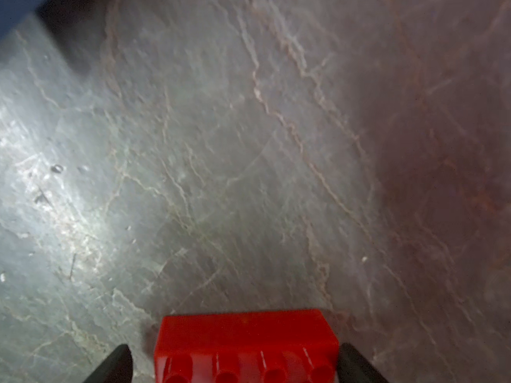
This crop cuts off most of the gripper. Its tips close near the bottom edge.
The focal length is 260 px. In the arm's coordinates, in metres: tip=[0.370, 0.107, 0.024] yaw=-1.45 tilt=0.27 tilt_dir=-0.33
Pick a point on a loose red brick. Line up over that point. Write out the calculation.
Loose red brick: pixel (245, 368)
Where the gripper would land: (236, 361)
Error right in the picture: about 0.002 m
Error up in the picture: about 0.002 m
Picture right, in the arm's axes = (cos(yaw), sin(yaw)) = (cos(-1.45), sin(-1.45)) = (0.121, -0.993)
Picture up, in the arm's axes = (-sin(yaw), cos(yaw)) = (0.993, 0.121)
Move = error right * picture right + error up * picture up = 0.002 * (0.121, -0.993) + 0.002 * (0.993, 0.121) = (0.002, -0.002) m
New position = tip + move = (0.370, 0.107) + (0.002, -0.002) = (0.372, 0.105) m
Length of the move = sqrt(0.002^2 + (-0.002)^2) = 0.003 m
Lined up before the move (within 0.02 m)? 0.003 < 0.02, so yes
